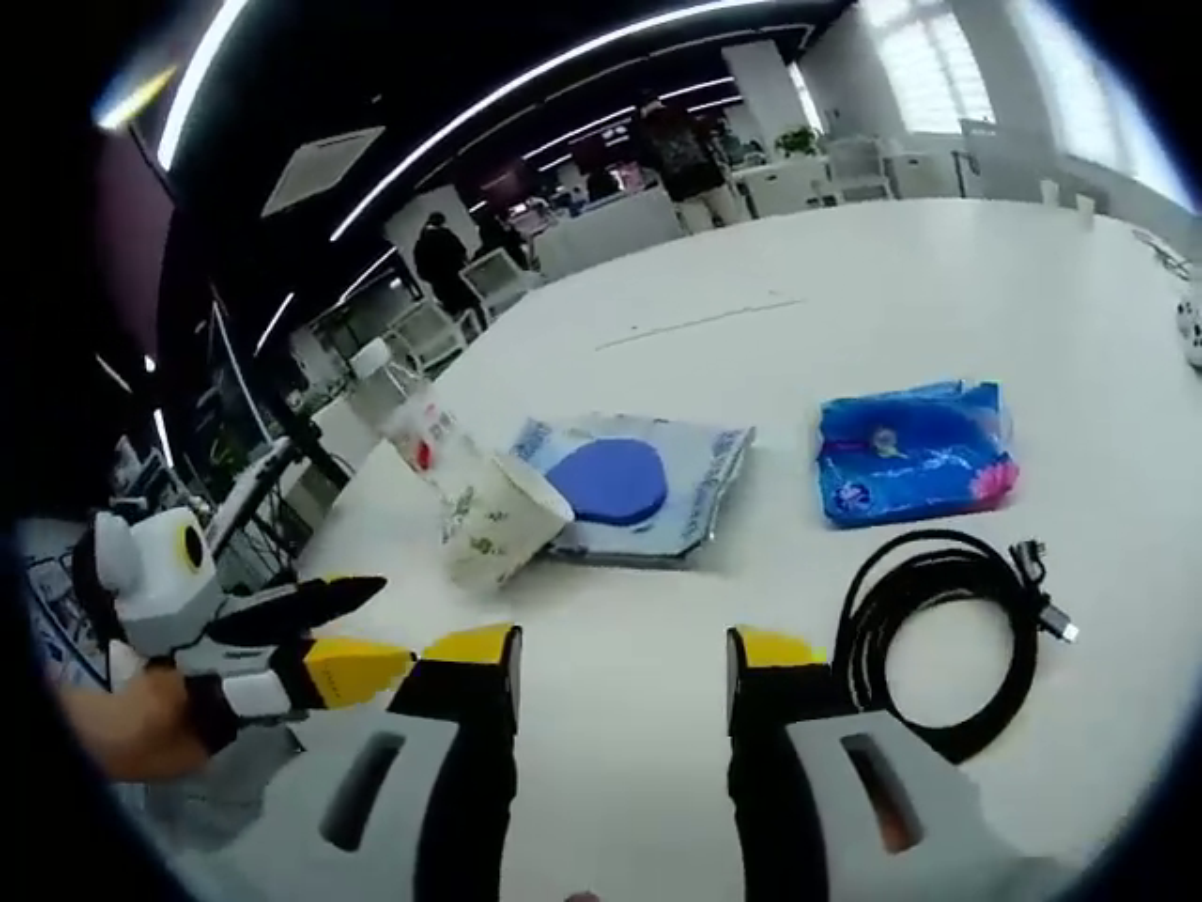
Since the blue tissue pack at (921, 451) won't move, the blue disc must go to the right in the image to meet it.
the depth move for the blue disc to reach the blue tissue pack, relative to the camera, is closer
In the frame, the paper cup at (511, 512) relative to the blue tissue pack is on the left.
